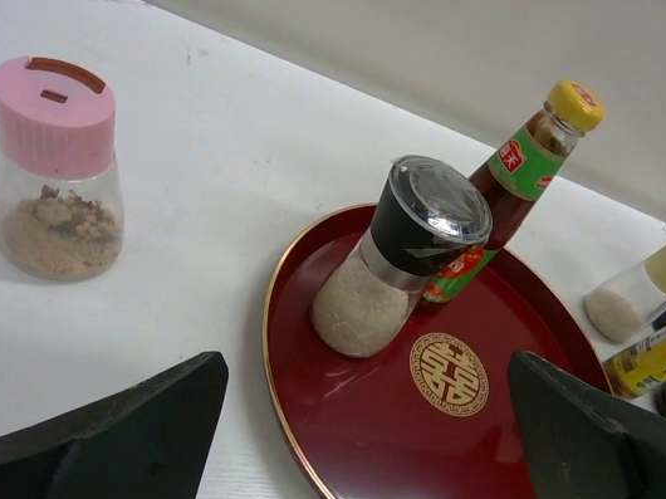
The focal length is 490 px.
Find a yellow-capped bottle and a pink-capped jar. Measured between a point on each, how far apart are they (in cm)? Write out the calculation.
Yellow-capped bottle: pixel (517, 175), depth ≈ 30.0 cm
Pink-capped jar: pixel (58, 213), depth ≈ 24.4 cm
Offset across the image ≈ 24.8 cm
Depth offset = 30.0 − 24.4 = 5.6 cm
Total distance = √(offset across the image² + depth offset²) = √(24.8² + 5.6²) = 25.4 cm
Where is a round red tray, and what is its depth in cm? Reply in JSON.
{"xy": [402, 434], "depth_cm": 32.5}
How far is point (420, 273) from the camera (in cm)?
27.3
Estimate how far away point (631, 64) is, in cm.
57.8
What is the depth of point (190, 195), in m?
0.359
